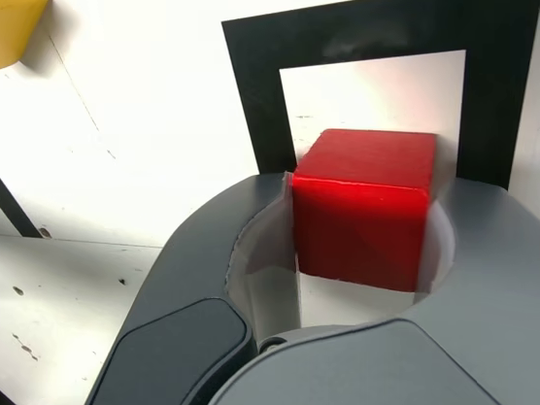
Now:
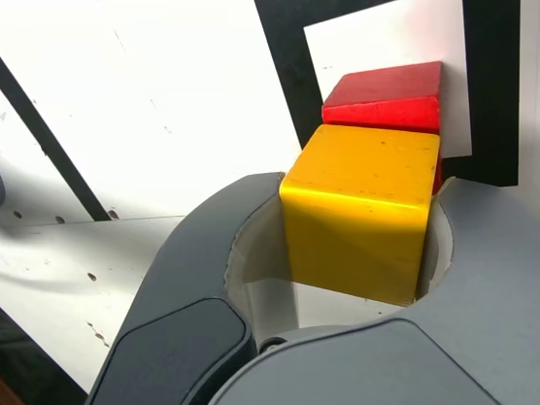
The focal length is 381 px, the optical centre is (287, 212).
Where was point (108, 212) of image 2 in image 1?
[38, 229]
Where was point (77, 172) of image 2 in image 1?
[2, 183]
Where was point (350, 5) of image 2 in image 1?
[335, 54]
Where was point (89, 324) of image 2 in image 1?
[15, 337]
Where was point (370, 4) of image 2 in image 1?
[359, 57]
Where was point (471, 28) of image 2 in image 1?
[469, 102]
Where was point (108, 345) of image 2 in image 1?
[36, 357]
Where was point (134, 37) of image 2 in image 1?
[74, 47]
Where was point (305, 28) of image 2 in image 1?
[281, 70]
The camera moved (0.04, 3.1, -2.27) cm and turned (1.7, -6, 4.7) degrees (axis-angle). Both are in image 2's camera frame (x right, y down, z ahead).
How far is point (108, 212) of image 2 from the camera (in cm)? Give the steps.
Same point in image 1: (38, 229)
Lens distortion: small
Corrected for the turn = (38, 229) rotated by (-1.7, 6, -4.7) degrees = (93, 257)
Shift in y = 257 - 212 = 45 px
Pixels from centre = 257 - 212 = 45 px
Depth = (focal length * move down - pixels from centre * move ahead) / shift = (381 * 3.1 - 45 * (-2.27)) / 45 = (1181.1 - (-102.15)) / 45 = 1283.25 / 45 = 28.5 cm
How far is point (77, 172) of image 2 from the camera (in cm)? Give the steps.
Same point in image 1: (2, 183)
Lens distortion: small
Corrected for the turn = (2, 183) rotated by (-1.7, 6, -4.7) degrees = (59, 216)
Shift in y = 216 - 172 = 44 px
Pixels from centre = 216 - 212 = 4 px
Depth = (focal length * move down - pixels from centre * move ahead) / shift = (381 * 3.1 - 4 * (-2.27)) / 44 = (1181.1 - (-9.08)) / 44 = 1190.18 / 44 = 27.0 cm
